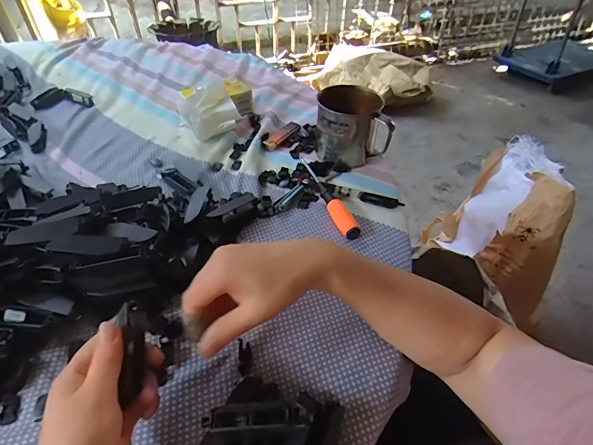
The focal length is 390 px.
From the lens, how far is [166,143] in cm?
61.0

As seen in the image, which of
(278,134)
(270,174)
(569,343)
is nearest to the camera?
(270,174)

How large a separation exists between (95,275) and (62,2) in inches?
98.07

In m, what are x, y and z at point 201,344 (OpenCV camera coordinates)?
(-0.072, 0.093, 0.294)

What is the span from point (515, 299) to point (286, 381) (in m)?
0.863

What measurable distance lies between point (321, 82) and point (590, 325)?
1980 millimetres

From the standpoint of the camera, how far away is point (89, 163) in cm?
57.4

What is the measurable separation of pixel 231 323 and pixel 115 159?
401mm

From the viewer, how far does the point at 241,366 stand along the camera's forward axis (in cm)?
34.6

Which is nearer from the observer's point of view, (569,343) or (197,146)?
(197,146)

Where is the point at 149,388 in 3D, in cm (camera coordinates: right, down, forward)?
(-10.7, 12.0, 28.0)

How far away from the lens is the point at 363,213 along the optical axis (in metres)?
0.499

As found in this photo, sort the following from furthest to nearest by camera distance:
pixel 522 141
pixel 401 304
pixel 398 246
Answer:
pixel 522 141 → pixel 398 246 → pixel 401 304

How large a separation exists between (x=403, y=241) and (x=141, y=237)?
29.6 cm

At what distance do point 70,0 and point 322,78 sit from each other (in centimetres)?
152.7

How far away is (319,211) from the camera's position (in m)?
0.502

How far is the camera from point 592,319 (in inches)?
53.71

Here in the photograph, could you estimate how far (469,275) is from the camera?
77.4cm

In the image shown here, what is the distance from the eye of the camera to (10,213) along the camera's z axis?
44.5 centimetres

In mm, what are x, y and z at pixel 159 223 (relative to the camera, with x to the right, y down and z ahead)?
(-145, 1, 411)

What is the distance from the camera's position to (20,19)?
212.1cm

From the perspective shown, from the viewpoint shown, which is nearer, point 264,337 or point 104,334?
point 104,334

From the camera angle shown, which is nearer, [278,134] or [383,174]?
[383,174]
